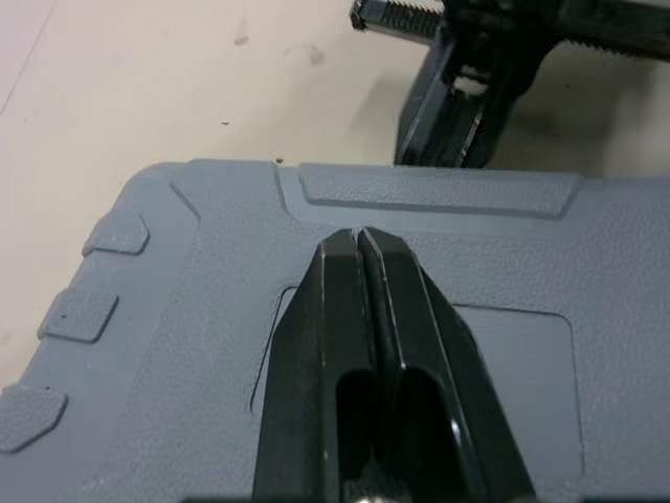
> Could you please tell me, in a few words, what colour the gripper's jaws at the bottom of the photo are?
Black
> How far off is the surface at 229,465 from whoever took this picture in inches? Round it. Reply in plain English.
I'd estimate 3 inches.
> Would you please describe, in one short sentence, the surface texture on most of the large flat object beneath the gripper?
Most of its surface has a fine, pebbled texture.
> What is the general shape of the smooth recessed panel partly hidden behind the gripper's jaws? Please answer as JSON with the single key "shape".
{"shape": "rounded rectangle"}
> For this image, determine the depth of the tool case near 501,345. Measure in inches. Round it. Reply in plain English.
Its depth is about 3 inches.
